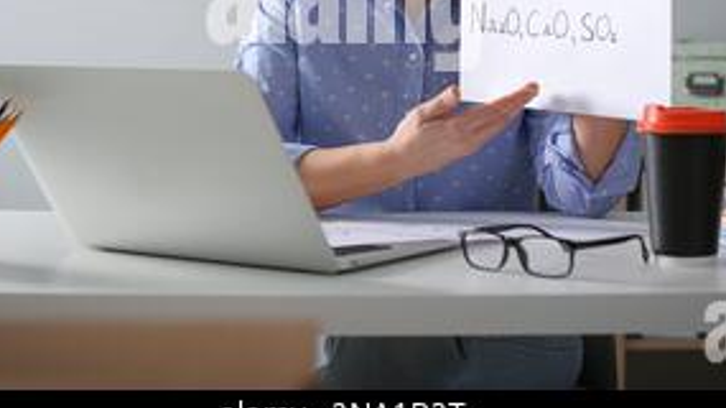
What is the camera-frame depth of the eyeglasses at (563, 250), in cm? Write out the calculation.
Edge pixels: (458, 241), (650, 259)
Real size across the line of sight ≈ 16.0 cm
Size in the image = sqrt((650 - 458)^2 + (259 - 241)^2) = 193 px
Focal length ≈ 1230 px
Distance from the camera = focal length * real size / size in the image = 1230 * 16.0 / 193 = 102.0 cm
